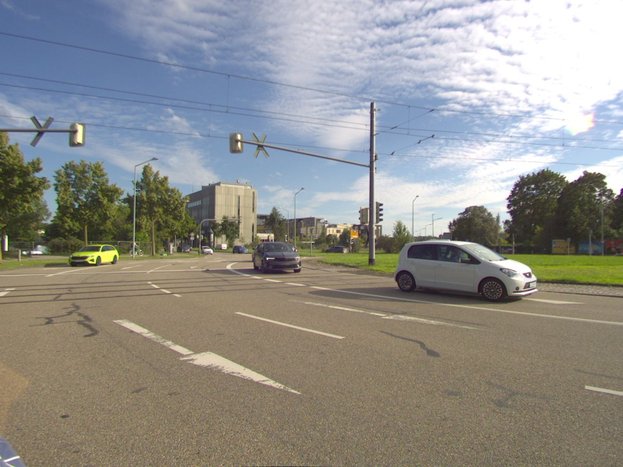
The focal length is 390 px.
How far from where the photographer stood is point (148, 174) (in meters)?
43.6

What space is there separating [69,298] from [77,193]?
95.2ft

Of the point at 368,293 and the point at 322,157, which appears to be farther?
the point at 322,157

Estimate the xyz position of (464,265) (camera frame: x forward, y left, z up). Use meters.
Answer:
(10.15, -3.88, -0.79)

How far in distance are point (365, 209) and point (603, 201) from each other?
255 feet

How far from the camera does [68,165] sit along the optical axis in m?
34.7

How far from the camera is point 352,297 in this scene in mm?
10535

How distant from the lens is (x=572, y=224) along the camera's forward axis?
73.5 meters

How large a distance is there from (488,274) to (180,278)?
1197cm

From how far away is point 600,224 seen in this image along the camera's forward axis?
75.9 m

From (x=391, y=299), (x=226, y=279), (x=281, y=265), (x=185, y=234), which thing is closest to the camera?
(x=391, y=299)

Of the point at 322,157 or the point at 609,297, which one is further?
the point at 322,157

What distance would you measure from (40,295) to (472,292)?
11993 mm

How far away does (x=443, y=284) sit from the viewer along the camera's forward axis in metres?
10.5

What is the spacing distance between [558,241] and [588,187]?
10.9 meters

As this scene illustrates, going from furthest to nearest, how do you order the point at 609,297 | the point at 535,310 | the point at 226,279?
the point at 226,279 > the point at 609,297 > the point at 535,310

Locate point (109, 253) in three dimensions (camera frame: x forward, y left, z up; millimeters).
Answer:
(27522, 14707, -1451)

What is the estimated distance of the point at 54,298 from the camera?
9.90m

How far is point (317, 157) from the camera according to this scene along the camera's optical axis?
19753 mm

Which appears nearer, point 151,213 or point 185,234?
point 151,213

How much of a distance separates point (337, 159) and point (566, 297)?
12.1m

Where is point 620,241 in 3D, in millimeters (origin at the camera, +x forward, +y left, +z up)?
(75269, -56758, -1496)

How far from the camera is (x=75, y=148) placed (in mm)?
15217
